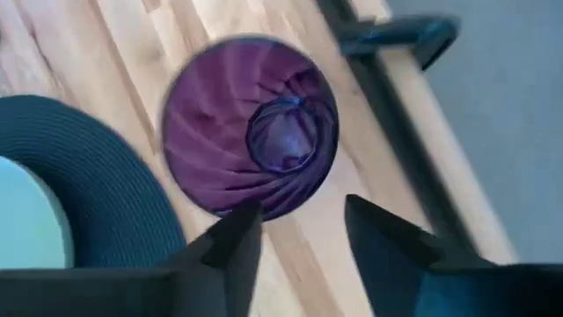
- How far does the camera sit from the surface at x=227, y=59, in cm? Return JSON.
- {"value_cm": 12.6}
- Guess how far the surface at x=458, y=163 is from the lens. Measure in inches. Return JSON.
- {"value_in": 7.8}
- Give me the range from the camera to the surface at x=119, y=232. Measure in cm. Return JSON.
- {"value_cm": 26.6}
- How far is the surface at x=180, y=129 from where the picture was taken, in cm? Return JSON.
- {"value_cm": 13.1}
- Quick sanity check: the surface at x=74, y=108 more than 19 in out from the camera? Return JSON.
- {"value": false}
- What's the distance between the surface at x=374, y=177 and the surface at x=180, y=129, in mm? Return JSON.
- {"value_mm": 147}
